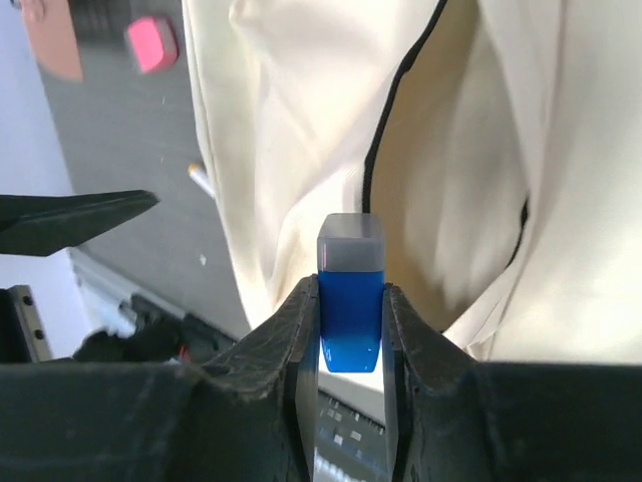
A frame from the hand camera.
How much larger is the depth of point x=561, y=51 than that of point x=278, y=364?
=> 9.3 centimeters.
Compare the depth of point x=424, y=284 and point x=399, y=391. Which is farther?
=> Point x=424, y=284.
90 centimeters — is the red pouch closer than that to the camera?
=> I can't find the red pouch in this picture.
